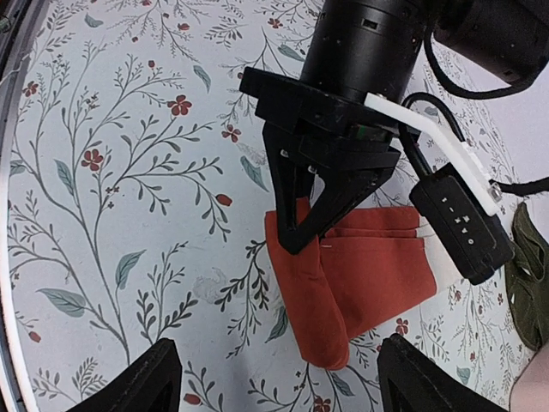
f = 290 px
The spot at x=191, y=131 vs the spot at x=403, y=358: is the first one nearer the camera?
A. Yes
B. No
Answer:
B. No
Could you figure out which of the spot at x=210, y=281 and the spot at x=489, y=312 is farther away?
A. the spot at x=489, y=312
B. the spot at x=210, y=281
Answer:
A. the spot at x=489, y=312
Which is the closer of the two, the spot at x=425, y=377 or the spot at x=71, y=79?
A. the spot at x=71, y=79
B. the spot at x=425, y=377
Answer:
B. the spot at x=425, y=377
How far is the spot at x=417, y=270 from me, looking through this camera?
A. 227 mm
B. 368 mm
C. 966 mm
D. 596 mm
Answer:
A. 227 mm
